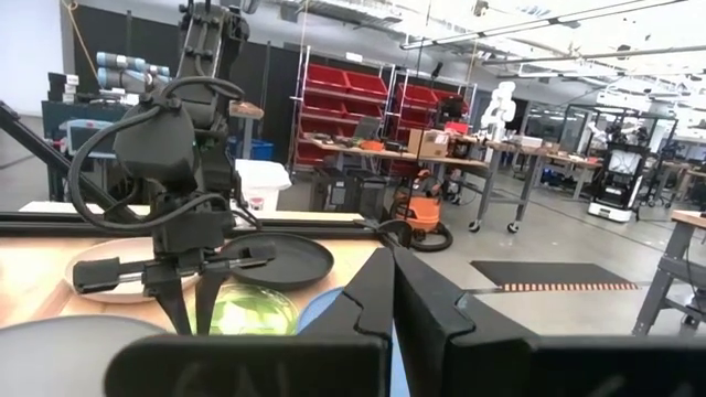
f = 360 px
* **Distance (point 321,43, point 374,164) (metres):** 2.43
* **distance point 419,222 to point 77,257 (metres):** 2.98
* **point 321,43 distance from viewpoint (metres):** 5.00
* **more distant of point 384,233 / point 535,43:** point 535,43
